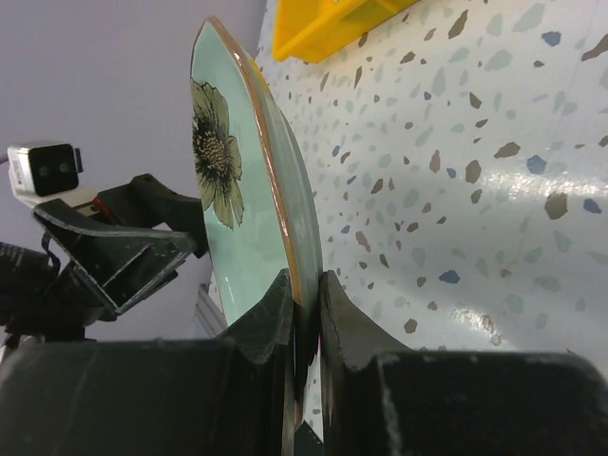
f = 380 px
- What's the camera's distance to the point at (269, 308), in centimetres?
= 10.1
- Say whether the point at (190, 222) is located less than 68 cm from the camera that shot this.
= yes
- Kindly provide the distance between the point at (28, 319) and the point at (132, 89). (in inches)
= 18.8
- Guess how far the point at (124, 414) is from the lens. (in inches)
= 1.2
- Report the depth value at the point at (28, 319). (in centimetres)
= 32.2
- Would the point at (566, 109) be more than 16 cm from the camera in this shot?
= yes
